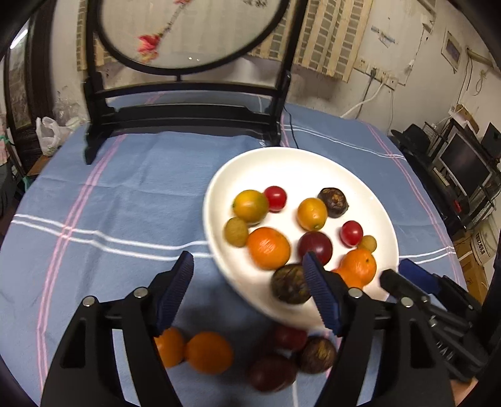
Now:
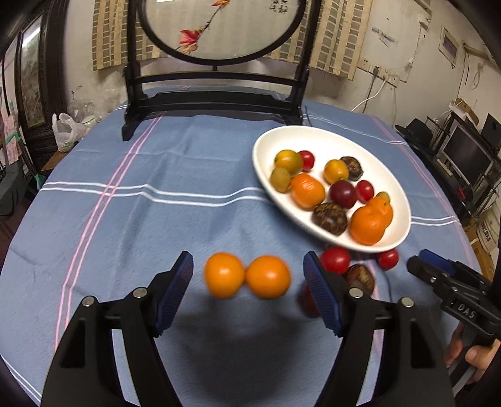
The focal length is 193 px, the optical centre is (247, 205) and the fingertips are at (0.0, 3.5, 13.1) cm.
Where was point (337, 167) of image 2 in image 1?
[312, 209]
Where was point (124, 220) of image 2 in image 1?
[78, 272]
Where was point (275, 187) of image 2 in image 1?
[229, 241]
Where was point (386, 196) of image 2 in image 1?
[372, 242]
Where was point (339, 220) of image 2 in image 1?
[301, 291]
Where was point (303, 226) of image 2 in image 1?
[252, 304]
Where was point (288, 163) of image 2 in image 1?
[248, 210]
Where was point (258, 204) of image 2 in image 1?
[208, 264]
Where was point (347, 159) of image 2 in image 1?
[329, 191]
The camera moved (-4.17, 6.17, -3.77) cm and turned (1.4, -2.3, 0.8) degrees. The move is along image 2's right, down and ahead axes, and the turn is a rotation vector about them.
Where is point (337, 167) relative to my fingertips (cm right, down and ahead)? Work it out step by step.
In image 1: (312, 209)
Lens distortion: too large to triangulate
Depth ~ 24.1 cm
Right of the camera ~ 12.3 cm
Down from the camera ~ -5.4 cm
From the fingertips = (right, down, depth) - fingertips = (12.3, -5.4, 24.1) - (0.0, 3.5, 13.1) = (12.3, -8.9, 11.0) cm
Between the fingers? no
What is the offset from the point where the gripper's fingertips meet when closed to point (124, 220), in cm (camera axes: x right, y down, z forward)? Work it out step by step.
In image 1: (78, 272)
Lens distortion: too large to triangulate
Depth ~ 18.5 cm
Right of the camera ~ -13.9 cm
Down from the camera ~ 1.7 cm
From the fingertips = (right, down, depth) - fingertips = (-13.9, 1.7, 18.5) - (0.0, 3.5, 13.1) = (-13.9, -1.8, 5.4) cm
Between the fingers? no
